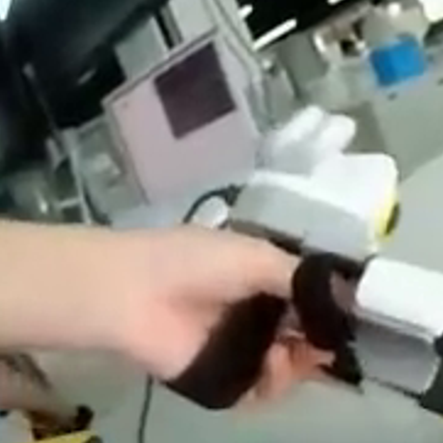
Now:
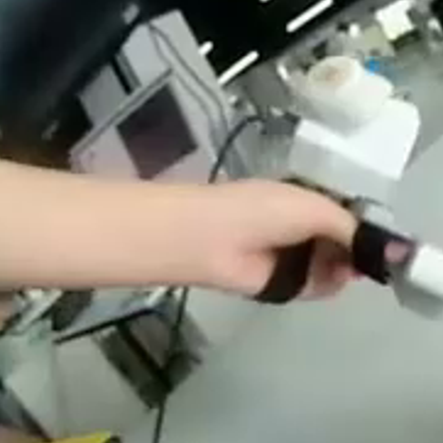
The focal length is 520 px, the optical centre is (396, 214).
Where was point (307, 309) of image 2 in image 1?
hidden
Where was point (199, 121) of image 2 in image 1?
[239, 82]
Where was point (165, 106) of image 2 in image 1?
[206, 63]
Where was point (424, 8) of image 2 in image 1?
out of view
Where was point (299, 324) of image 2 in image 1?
hidden
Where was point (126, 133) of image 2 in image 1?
[162, 87]
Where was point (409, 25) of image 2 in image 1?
out of view
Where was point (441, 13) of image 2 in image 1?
out of view
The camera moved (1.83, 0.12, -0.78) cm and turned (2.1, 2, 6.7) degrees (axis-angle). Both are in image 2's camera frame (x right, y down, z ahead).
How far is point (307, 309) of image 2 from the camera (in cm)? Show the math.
Same point in image 1: hidden, so can't triangulate
Depth ≈ 65.6 cm
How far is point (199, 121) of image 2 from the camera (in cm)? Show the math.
Same point in image 1: (239, 82)
Lens distortion: too large to triangulate
Depth ≈ 75.0 cm
